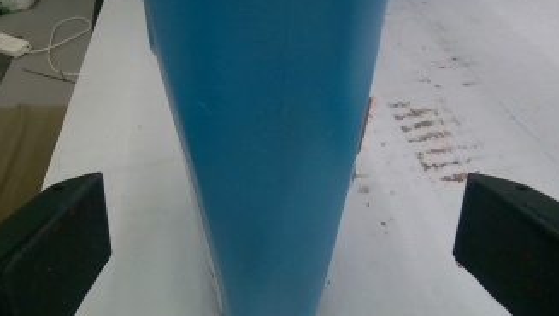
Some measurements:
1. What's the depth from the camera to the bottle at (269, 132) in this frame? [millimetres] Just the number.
69
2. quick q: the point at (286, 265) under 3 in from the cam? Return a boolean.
false
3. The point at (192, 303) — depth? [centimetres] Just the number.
16.6
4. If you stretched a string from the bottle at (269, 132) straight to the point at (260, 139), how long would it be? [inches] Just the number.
0.1
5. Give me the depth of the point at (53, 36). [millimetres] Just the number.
1486
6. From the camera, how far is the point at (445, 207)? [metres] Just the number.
0.208
